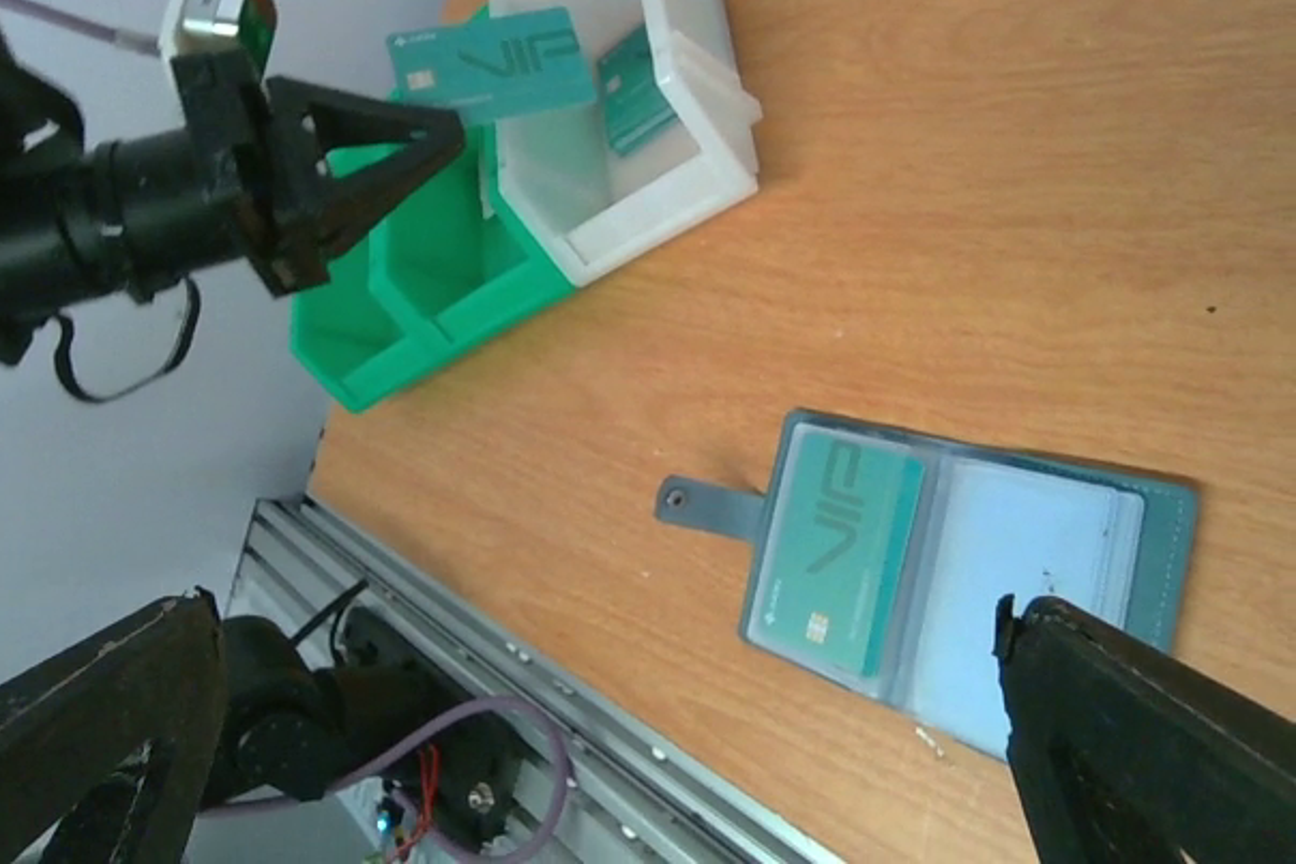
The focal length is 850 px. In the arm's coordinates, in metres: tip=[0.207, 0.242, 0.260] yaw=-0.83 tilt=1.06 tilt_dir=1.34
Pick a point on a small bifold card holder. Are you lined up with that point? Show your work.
Small bifold card holder: at (893, 537)
Going straight down, the gripper lands at: (1178, 647)
Error right in the picture ≈ -0.084 m
Error up in the picture ≈ 0.040 m
Picture right, in the arm's axes = (cos(yaw), sin(yaw)) = (cos(-0.83), sin(-0.83)) = (0.675, -0.738)
Picture up, in the arm's axes = (-sin(yaw), cos(yaw)) = (0.738, 0.675)
Move = error right · picture right + error up · picture up = -0.084 · (0.675, -0.738) + 0.040 · (0.738, 0.675) = (-0.027, 0.089) m
Target = tip + move = (0.207, 0.242) + (-0.027, 0.089) = (0.180, 0.331) m
Distance to move = √((-0.027)² + 0.089²) = 0.093 m
Lined up (within 0.02 m)? 0.093 ≥ 0.02, so no
